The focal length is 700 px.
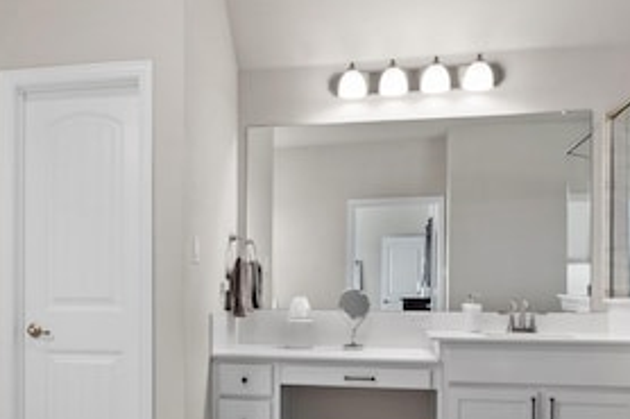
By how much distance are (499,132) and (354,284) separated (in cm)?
110

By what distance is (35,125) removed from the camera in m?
3.16

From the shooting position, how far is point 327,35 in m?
3.91

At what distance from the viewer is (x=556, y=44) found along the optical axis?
389cm

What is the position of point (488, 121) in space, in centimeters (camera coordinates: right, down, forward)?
(89, -45, 390)

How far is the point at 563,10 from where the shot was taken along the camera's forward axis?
3747 mm

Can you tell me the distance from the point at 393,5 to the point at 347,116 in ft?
1.98

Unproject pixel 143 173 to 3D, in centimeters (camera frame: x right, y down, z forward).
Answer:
(-75, -15, 302)

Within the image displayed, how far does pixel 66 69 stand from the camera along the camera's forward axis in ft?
10.1

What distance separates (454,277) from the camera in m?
3.81

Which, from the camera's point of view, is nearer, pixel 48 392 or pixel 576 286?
pixel 48 392

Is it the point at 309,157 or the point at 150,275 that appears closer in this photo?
the point at 150,275

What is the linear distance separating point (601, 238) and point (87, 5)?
2.75 m

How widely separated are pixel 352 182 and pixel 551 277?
3.76 ft

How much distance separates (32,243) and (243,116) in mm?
1456

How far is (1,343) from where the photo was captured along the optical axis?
118 inches

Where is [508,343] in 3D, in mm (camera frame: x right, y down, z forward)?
(865, 616, 3260)

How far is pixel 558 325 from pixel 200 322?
6.08ft

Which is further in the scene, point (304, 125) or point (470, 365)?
point (304, 125)

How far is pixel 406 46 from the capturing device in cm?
394

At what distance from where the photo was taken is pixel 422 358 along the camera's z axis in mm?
3374
